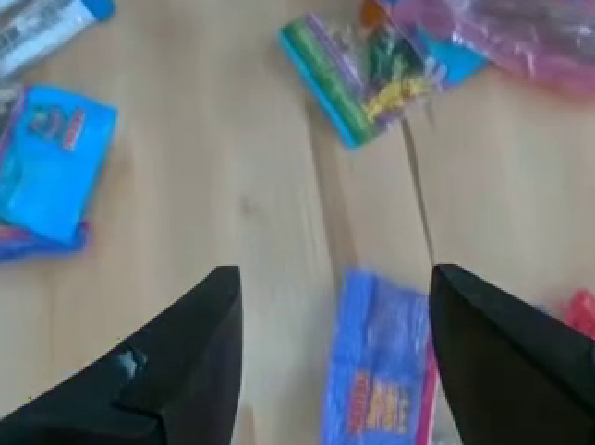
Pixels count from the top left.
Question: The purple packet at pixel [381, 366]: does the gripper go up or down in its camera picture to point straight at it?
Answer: down

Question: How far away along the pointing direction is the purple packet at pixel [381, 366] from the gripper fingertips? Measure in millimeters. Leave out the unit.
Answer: 112

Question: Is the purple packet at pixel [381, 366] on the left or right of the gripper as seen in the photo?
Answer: right

